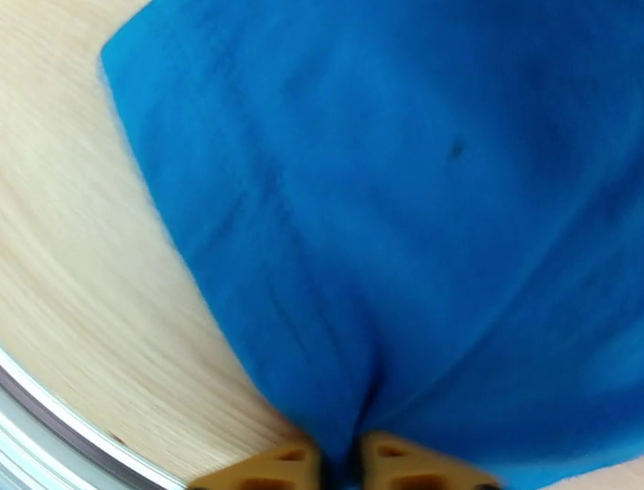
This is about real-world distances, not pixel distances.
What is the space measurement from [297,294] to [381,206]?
0.022 meters

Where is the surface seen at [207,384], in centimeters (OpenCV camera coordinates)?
(-2.5, 3.0, 7.8)

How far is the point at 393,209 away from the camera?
0.215 ft

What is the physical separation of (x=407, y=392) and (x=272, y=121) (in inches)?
2.35

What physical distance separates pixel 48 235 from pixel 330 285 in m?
0.059

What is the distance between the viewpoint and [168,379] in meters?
0.078

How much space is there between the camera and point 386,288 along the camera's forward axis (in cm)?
7.1

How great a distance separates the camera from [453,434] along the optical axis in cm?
8.2

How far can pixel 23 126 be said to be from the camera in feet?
0.188

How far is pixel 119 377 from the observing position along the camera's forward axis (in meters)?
0.079

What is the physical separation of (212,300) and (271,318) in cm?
1.1

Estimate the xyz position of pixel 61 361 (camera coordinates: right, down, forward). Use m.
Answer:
(-0.066, 0.029, 0.078)

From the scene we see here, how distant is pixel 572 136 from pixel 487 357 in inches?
1.88

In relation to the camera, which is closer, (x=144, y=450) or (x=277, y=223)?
(x=277, y=223)

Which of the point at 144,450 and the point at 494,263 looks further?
the point at 144,450

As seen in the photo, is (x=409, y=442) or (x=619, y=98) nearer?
(x=619, y=98)

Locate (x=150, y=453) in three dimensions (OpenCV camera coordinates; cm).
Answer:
(-4.8, 5.7, 8.9)

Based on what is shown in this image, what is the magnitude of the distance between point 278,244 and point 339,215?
0.012m

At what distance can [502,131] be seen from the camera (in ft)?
0.199

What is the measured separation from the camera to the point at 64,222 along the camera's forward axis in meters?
0.065

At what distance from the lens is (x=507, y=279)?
2.71 inches
